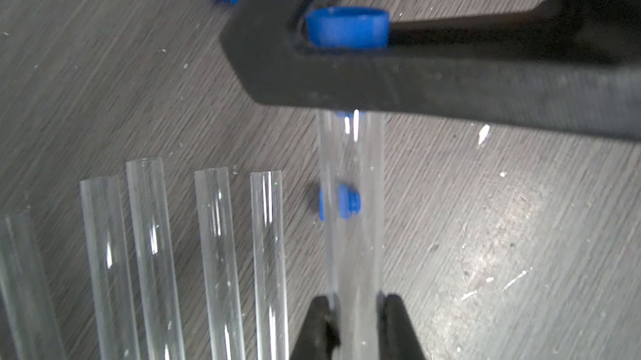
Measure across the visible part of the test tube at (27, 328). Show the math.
Physical size ~ 2.1 cm
Endpoints: (12, 332), (56, 321)
Apparent size = sqrt((56 - 12)**2 + (332 - 321)**2) = 45 px
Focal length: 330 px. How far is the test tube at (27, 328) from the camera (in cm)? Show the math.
Depth = focal length * physical size / apparent size = 330 * 2.1 / 45 = 15.4 cm
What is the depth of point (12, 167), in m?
0.166
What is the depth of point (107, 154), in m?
0.169
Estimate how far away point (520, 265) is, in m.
0.174
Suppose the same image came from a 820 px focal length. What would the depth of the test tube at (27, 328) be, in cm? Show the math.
Depth = focal length * physical size / apparent size = 820 * 2.1 / 45 = 38.3 cm
